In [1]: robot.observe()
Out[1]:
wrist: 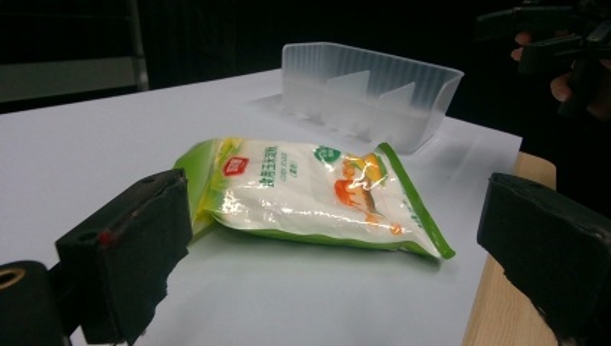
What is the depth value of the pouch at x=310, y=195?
24.5 centimetres.

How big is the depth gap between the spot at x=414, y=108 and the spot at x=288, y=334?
31.3 centimetres.

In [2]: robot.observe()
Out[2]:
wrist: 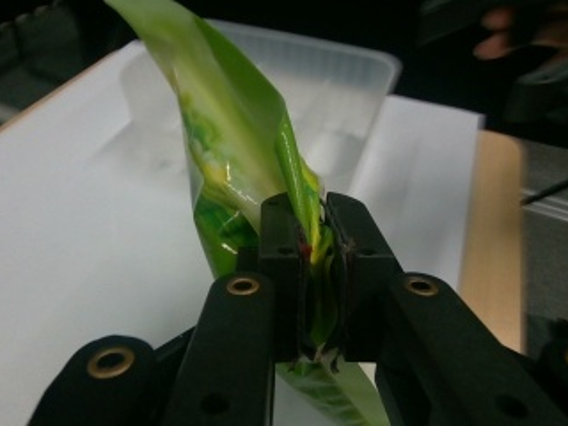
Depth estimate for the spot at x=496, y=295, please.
32.7 centimetres.

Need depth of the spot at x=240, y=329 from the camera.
6.2 centimetres.

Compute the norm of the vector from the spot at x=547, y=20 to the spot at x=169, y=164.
33.1 centimetres.

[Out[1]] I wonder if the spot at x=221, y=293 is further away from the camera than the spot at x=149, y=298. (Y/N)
Y.

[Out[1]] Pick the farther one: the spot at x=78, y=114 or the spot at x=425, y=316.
The spot at x=78, y=114.

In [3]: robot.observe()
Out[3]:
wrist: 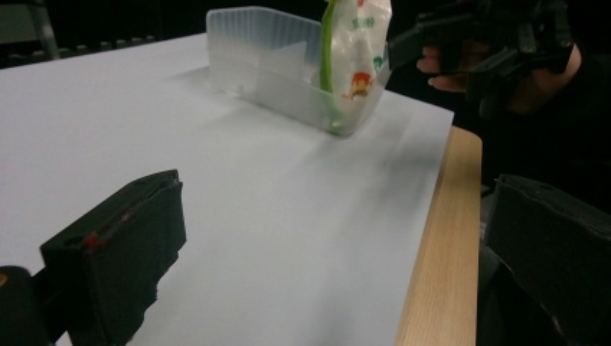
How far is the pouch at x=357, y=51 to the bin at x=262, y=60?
11.8 centimetres.

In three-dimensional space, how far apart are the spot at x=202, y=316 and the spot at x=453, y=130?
46.8 centimetres.

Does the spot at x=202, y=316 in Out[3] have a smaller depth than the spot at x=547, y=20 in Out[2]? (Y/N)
Y.

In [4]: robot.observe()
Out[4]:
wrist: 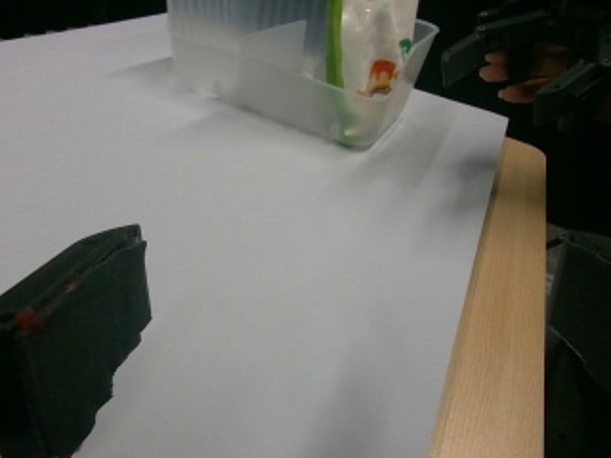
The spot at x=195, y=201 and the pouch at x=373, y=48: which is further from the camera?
The pouch at x=373, y=48.

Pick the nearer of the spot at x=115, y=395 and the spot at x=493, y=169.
The spot at x=115, y=395.

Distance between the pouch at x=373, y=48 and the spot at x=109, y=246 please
32.1 centimetres.

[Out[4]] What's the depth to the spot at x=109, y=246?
7.9 centimetres.

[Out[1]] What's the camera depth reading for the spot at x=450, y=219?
28.6 centimetres.

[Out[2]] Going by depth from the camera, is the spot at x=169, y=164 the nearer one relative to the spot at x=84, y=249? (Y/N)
N.

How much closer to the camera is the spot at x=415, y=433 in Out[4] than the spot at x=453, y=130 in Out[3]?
33.2 centimetres.

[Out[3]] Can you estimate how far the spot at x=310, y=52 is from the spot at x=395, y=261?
35.1 centimetres.

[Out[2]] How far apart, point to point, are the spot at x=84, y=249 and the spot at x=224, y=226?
24.8 centimetres.

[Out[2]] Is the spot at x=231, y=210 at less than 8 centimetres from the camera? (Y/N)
N.

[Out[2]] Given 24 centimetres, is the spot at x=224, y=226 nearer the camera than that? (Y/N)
Y.

